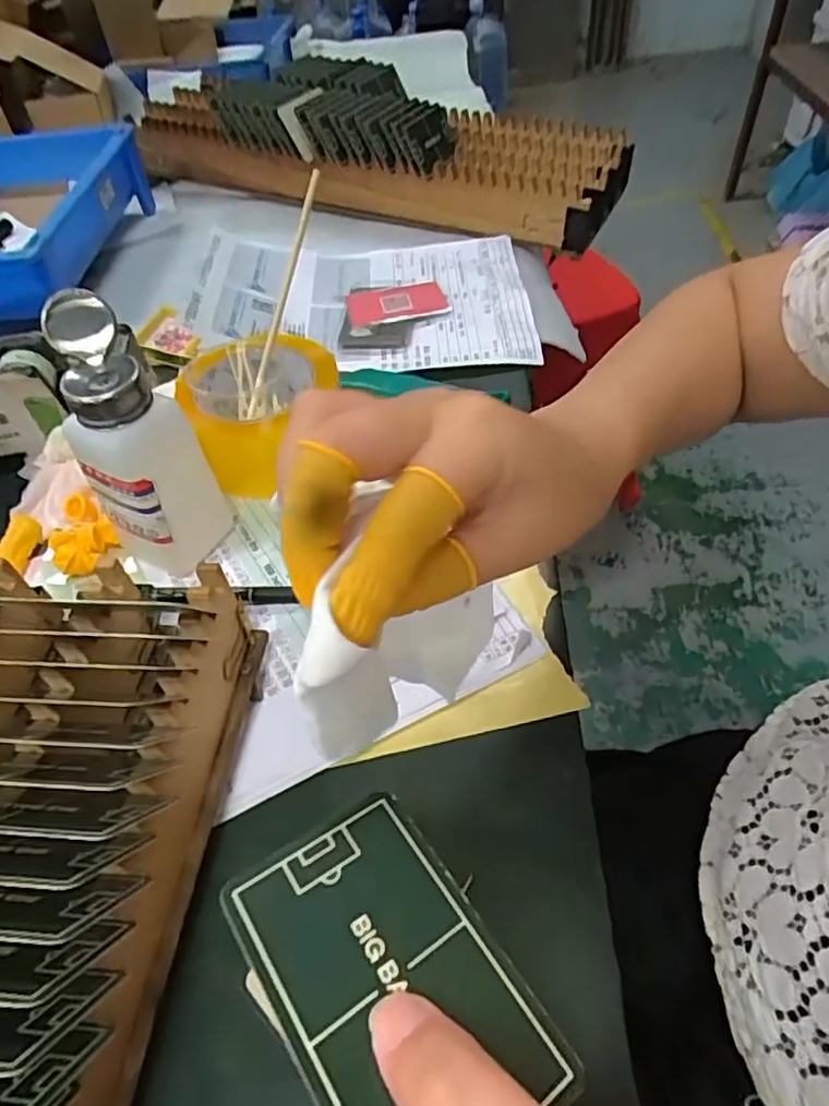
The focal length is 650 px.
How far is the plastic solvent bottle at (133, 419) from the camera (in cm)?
36.3
